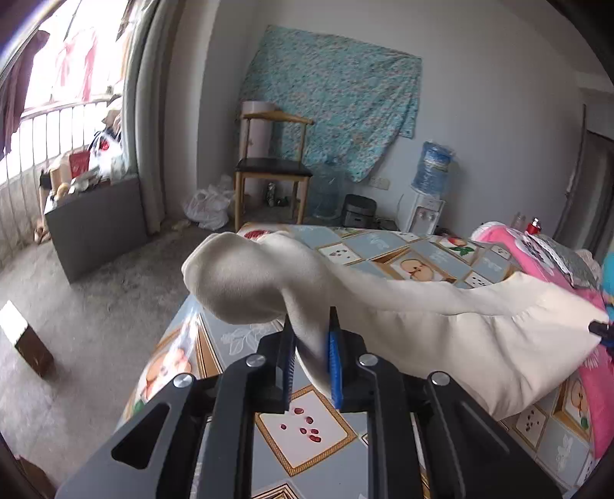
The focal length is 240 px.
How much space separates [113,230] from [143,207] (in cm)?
23.0

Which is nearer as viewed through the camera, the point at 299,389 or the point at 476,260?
the point at 299,389

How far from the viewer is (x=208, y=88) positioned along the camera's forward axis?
3.498 feet

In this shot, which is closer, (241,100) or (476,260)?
(476,260)

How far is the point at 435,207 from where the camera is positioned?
1575 millimetres

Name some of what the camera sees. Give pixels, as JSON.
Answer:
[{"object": "pink flowered blanket", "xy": [545, 269]}]

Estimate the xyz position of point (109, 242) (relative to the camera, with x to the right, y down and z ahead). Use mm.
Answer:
(-1022, -85, 900)

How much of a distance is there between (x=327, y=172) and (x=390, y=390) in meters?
1.664

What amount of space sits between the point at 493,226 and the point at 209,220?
1.456 metres

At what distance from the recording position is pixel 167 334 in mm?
236

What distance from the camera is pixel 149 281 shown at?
894 mm

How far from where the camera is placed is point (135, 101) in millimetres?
766

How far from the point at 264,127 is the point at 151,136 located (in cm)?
78.7

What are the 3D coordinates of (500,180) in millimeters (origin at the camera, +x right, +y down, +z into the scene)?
(1758, -709, 1521)

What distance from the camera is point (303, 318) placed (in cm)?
10.6

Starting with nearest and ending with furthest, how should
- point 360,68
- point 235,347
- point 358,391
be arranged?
point 358,391
point 235,347
point 360,68

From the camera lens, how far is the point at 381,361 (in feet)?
0.241

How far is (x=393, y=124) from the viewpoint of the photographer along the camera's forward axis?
1.497 meters
